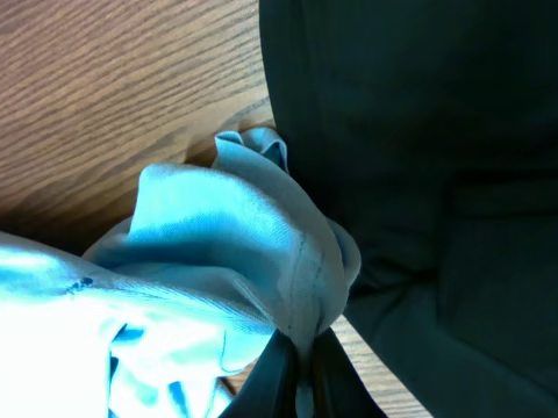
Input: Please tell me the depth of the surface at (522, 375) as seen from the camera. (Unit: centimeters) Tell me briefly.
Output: Close to 19.2 cm.
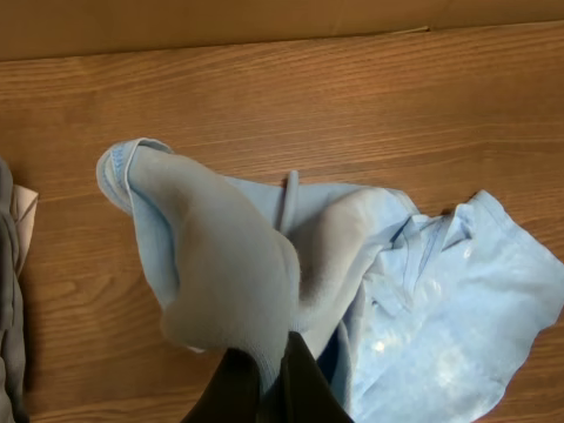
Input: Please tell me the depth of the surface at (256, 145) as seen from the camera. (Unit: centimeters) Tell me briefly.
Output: Close to 43.8 cm.
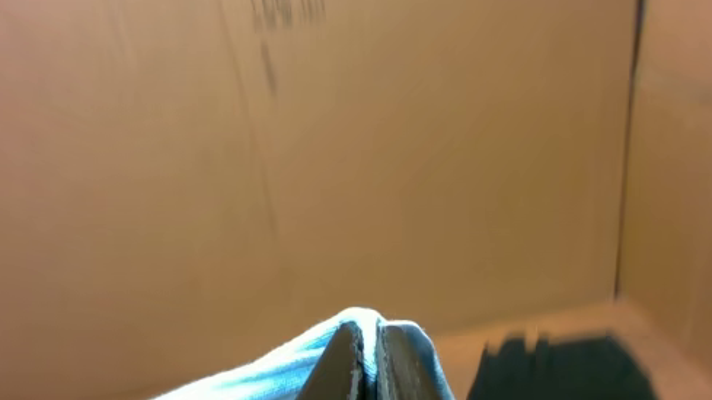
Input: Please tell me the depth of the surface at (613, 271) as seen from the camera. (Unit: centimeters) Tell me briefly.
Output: Close to 98.1 cm.
